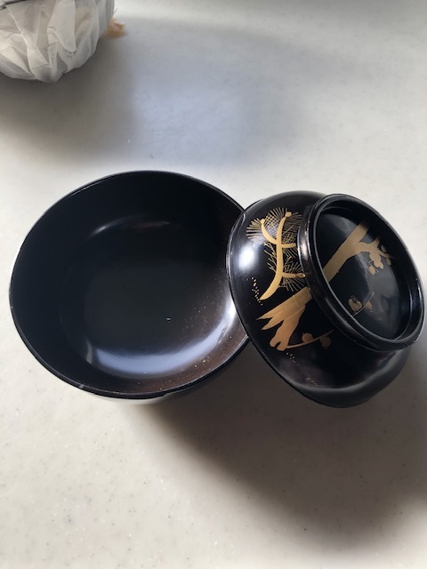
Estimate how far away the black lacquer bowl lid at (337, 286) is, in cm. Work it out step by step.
Edge pixels: (325, 194), (326, 406)
Physical size ≈ 10.5 cm
Apparent size = √((326 − 325)² + (406 − 194)²) = 212 px
Focal length ≈ 460 px
Depth = focal length × physical size ÷ apparent size = 460 × 10.5 ÷ 212 = 22.8 cm
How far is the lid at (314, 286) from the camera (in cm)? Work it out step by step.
Edge pixels: (327, 194), (329, 406)
Physical size ≈ 10.6 cm
Apparent size = √((329 − 327)² + (406 − 194)²) = 212 px
Depth = focal length × physical size ÷ apparent size = 460 × 10.6 ÷ 212 = 23.0 cm
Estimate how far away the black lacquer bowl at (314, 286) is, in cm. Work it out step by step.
Edge pixels: (325, 194), (326, 406)
Physical size ≈ 10.5 cm
Apparent size = √((326 − 325)² + (406 − 194)²) = 212 px
Depth = focal length × physical size ÷ apparent size = 460 × 10.5 ÷ 212 = 22.8 cm
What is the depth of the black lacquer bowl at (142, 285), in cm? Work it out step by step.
Edge pixels: (8, 286), (229, 285)
Physical size ≈ 11.8 cm
Apparent size = √((229 − 8)² + (286 − 285)²) = 221 px
Depth = focal length × physical size ÷ apparent size = 460 × 11.8 ÷ 221 = 24.6 cm
